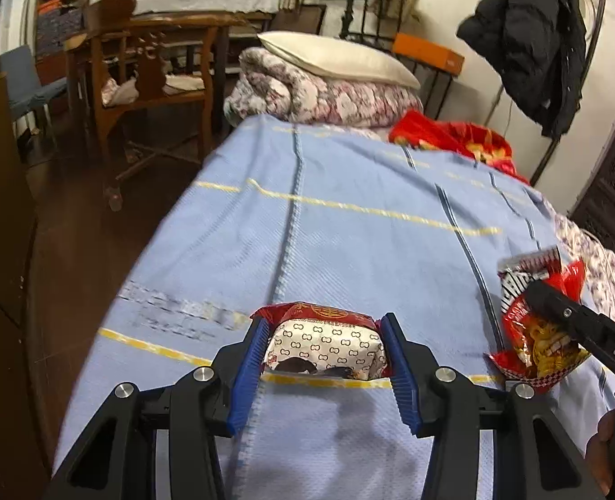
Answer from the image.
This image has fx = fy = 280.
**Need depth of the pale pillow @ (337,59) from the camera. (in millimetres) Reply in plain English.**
835 millimetres from the camera.

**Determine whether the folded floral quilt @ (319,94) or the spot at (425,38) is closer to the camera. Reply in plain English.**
the folded floral quilt @ (319,94)

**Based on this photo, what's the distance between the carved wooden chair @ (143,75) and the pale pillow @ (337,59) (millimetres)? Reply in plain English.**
Approximately 665 millimetres.

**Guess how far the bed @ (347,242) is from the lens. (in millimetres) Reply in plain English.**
Somewhere near 215 millimetres.

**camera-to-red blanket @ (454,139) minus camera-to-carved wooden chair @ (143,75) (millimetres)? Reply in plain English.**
Around 273 millimetres deeper.

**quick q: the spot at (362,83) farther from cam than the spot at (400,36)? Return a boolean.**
false

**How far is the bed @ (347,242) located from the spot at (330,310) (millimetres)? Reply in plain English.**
approx 105 millimetres

